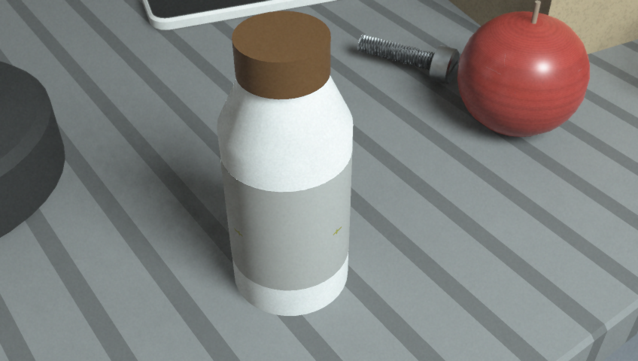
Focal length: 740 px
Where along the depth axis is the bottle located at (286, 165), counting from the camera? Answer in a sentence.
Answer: Measured from the camera, the bottle located at (286, 165) is 22.9 cm away.
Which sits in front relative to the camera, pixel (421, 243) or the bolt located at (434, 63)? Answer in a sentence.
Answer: Comparing pixel (421, 243) with the bolt located at (434, 63), the nearer to the camera is pixel (421, 243).
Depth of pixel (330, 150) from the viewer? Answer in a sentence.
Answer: The range from the camera to pixel (330, 150) is 23.3 cm.
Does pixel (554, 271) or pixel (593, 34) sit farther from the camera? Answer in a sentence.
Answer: Of pixel (554, 271) and pixel (593, 34), the one farther from the camera is pixel (593, 34).
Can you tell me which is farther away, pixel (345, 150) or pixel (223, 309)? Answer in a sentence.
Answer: Of pixel (345, 150) and pixel (223, 309), the one farther from the camera is pixel (223, 309).
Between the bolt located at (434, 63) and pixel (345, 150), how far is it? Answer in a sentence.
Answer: The bolt located at (434, 63) lies at a distance from pixel (345, 150) of about 15.9 cm.
